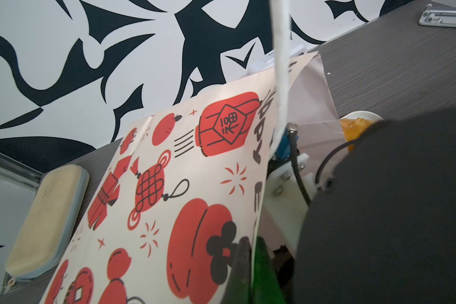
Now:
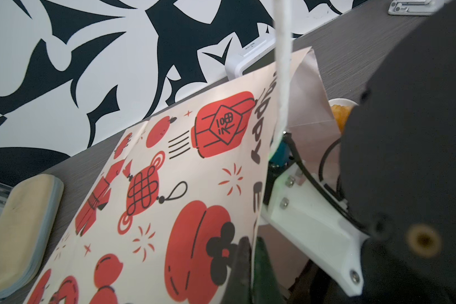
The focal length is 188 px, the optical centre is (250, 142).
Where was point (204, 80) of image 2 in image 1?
[224, 83]
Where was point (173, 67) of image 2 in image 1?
[196, 69]
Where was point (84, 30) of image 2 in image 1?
[117, 31]
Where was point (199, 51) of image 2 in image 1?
[222, 54]
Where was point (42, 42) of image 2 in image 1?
[79, 41]
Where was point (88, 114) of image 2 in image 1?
[114, 110]
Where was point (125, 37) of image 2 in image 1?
[153, 39]
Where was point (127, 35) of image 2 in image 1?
[156, 37]
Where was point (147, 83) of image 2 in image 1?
[170, 83]
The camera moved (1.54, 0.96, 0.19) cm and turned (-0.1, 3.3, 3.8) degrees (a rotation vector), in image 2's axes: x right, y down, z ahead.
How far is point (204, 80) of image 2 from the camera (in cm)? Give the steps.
In image 1: (224, 83)
Lens distortion: small
Corrected for the turn = (224, 83) rotated by (0.1, -3.3, -3.8) degrees = (209, 84)
Parallax in x = 209 − 204 = 5 px, too small to triangulate
Depth ≈ 50.6 cm
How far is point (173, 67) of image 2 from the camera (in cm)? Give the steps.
In image 1: (196, 69)
Lens distortion: small
Corrected for the turn = (196, 69) rotated by (0.1, -3.3, -3.8) degrees = (179, 71)
Parallax in x = 179 − 173 = 6 px, too small to triangulate
Depth ≈ 45.1 cm
